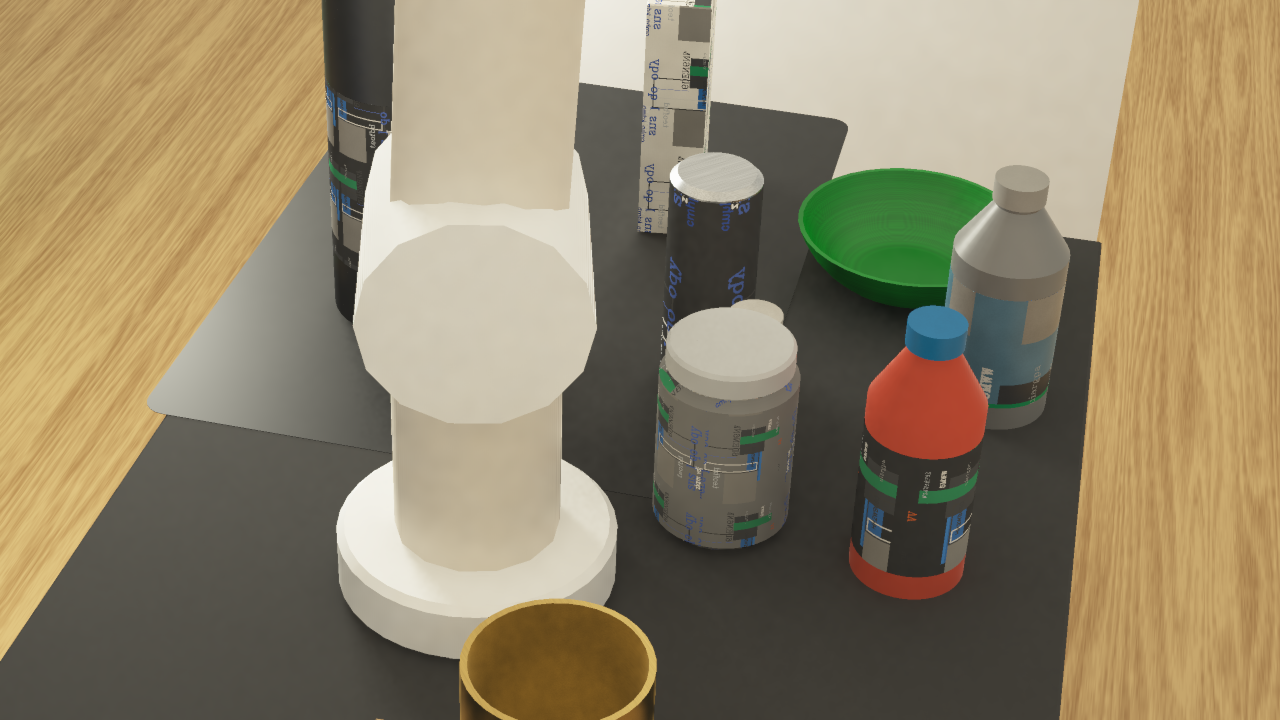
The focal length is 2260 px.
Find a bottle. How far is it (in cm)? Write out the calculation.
Location: (919, 462)
Edges: (861, 445), (979, 459)
Size in pixels = √((979 - 861)² + (459 - 445)²) = 119 px
Actual size ≈ 6.0 cm
Depth = focal length · actual size / size in pixels = 2260 · 6.0 / 119 = 113.9 cm
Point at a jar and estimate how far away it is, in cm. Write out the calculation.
Location: (725, 428)
Edges: (717, 549), (734, 308)
Size in pixels = √((734 - 717)² + (549 - 308)²) = 242 px
Actual size ≈ 12.8 cm
Depth = focal length · actual size / size in pixels = 2260 · 12.8 / 242 = 119.5 cm
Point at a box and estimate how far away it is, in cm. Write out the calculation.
Location: (673, 98)
Edges: (642, 114), (709, 118)
Size in pixels = √((709 - 642)² + (118 - 114)²) = 67 px
Actual size ≈ 4.2 cm
Depth = focal length · actual size / size in pixels = 2260 · 4.2 / 67 = 141.7 cm
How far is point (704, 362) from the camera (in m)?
1.15
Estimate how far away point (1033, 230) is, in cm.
124.5
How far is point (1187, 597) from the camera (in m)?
2.41
